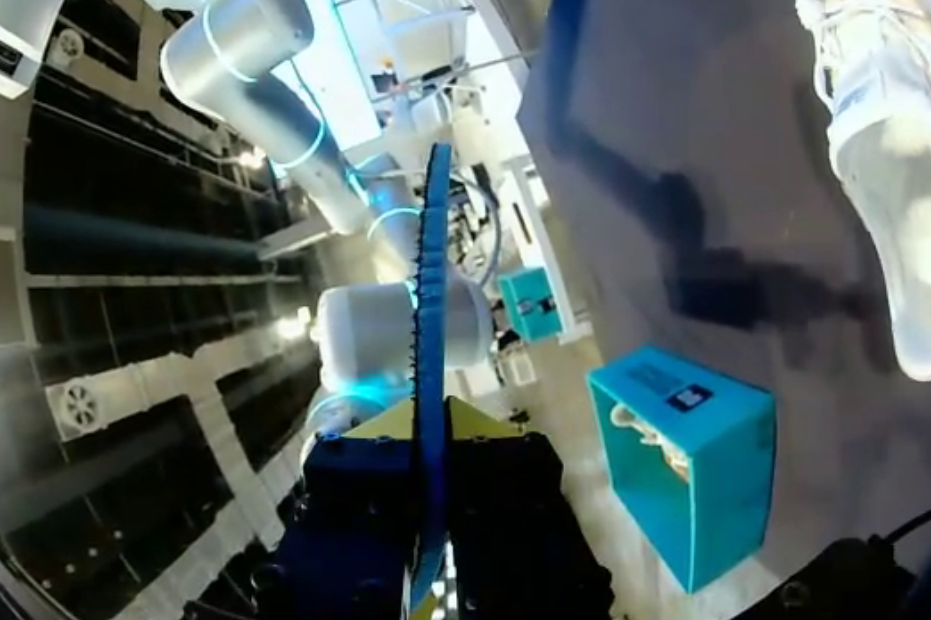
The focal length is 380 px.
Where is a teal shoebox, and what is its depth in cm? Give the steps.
Pixel: (527, 291)
Endpoints: (519, 270), (541, 338)
Apparent size = √((541 − 519)² + (338 − 270)²) = 71 px
Physical size ≈ 30.2 cm
Depth = focal length × physical size / apparent size = 380 × 30.2 / 71 = 161.6 cm
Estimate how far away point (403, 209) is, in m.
0.559
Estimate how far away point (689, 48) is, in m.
0.284
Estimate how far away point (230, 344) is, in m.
4.970
